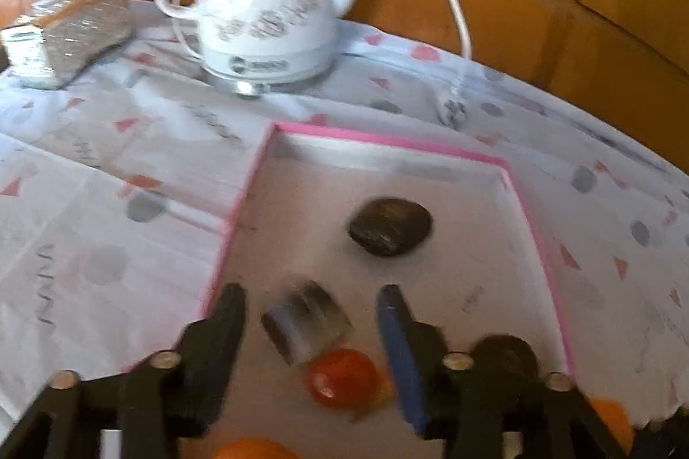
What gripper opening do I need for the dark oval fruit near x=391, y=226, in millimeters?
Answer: 39 mm
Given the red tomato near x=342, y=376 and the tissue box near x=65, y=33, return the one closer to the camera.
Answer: the red tomato
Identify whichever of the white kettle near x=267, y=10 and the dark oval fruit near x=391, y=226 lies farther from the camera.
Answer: the white kettle
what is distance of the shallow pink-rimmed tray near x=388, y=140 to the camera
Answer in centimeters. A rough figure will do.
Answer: 25 cm
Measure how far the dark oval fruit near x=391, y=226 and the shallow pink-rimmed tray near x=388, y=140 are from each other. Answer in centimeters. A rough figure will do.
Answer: 8 cm
